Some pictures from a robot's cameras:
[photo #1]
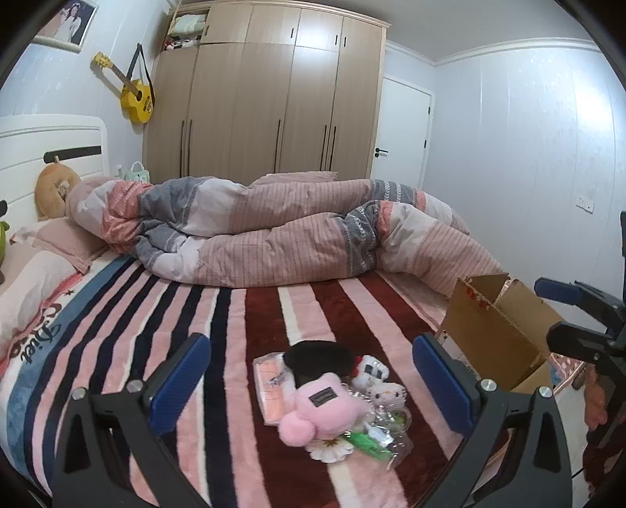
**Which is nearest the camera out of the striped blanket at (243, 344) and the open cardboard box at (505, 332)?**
the open cardboard box

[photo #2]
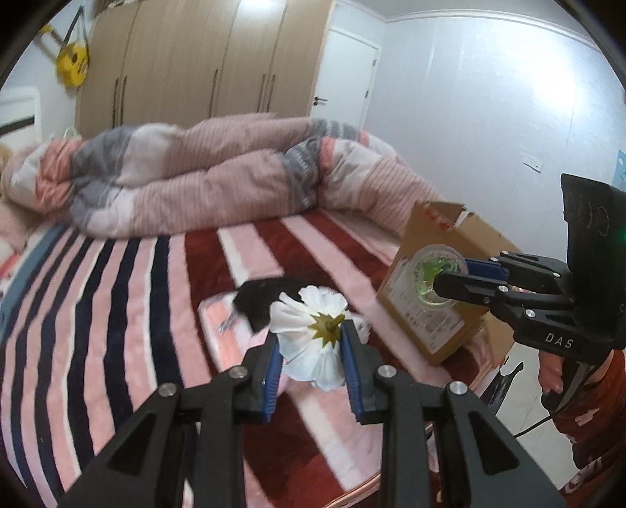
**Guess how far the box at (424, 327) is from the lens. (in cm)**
approx. 30.5cm

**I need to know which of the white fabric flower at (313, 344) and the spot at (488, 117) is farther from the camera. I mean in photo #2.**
the spot at (488, 117)

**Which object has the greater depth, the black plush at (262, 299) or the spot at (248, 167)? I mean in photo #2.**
the spot at (248, 167)

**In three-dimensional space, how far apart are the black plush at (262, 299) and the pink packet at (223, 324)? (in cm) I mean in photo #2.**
approx. 6.2cm

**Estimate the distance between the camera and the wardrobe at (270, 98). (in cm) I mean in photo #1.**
approx. 167.7cm

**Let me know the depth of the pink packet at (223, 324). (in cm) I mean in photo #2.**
approx. 27.7cm

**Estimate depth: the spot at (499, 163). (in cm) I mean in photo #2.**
approx. 139.7cm

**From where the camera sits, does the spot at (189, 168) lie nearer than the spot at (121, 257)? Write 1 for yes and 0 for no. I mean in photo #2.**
0

